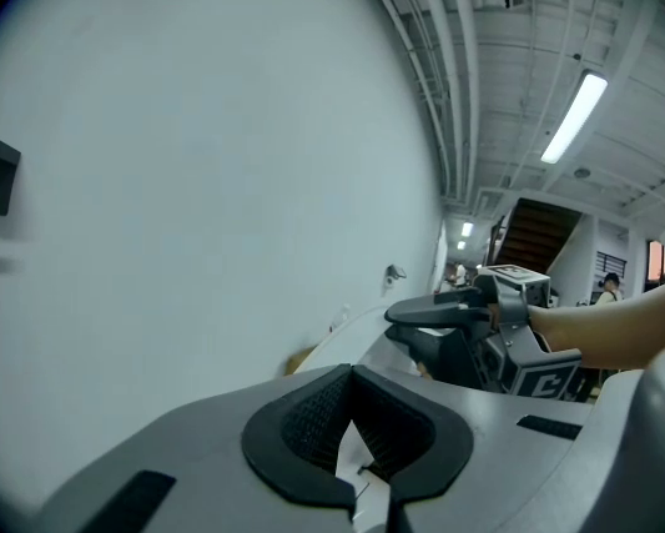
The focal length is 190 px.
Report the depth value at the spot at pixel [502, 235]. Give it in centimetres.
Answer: About 319.2 cm
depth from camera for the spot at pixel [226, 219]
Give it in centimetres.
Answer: About 41.0 cm
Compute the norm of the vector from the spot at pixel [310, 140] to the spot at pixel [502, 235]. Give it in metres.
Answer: About 4.588 m
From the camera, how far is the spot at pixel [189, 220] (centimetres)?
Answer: About 34.3 cm
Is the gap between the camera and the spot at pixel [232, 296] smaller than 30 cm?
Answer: No
